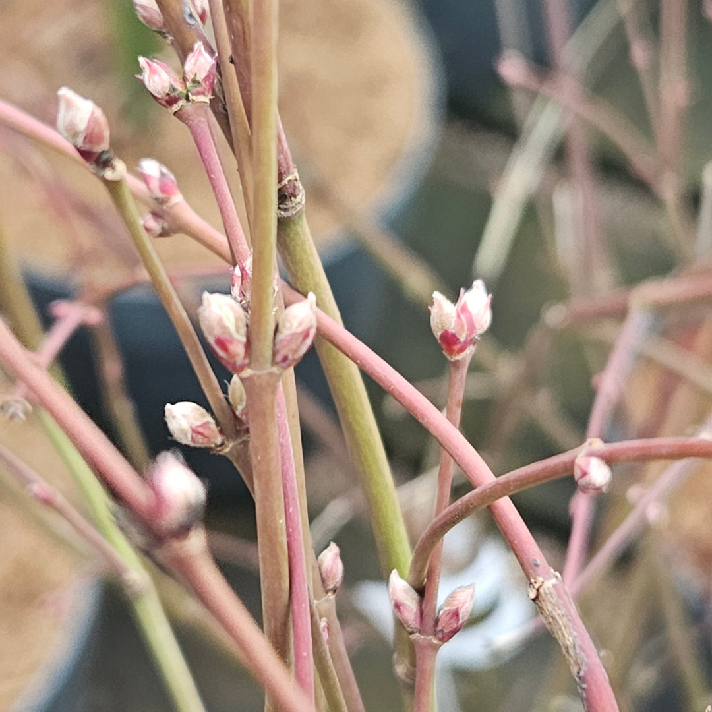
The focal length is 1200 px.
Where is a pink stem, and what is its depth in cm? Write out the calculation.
Location: (296, 558)
Edge pixels: (281, 384), (309, 699)
Apparent span = sqrt((309 - 281)^2 + (699 - 384)^2) = 316 px
Physical span: about 3.7 cm
Depth = focal length * physical span / apparent span = 1200 * 3.7 / 316 = 14.1 cm
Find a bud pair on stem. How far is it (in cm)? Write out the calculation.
Location: (237, 331)
Edge pixels: (201, 327), (314, 335)
Apparent span = sqrt((314 - 201)^2 + (335 - 327)^2) = 113 px
Physical span: about 1.2 cm
Depth = focal length * physical span / apparent span = 1200 * 1.2 / 113 = 12.7 cm
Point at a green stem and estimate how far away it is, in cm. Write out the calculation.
Location: (352, 415)
Edge pixels: (295, 215), (409, 674)
Apparent span = sqrt((409 - 295)^2 + (674 - 215)^2) = 473 px
Physical span: about 6.4 cm
Depth = focal length * physical span / apparent span = 1200 * 6.4 / 473 = 16.2 cm
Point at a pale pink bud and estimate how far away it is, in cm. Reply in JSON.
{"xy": [176, 495], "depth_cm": 11.1}
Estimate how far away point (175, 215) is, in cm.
15.6
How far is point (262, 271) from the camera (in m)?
0.119
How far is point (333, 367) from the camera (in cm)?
16.1
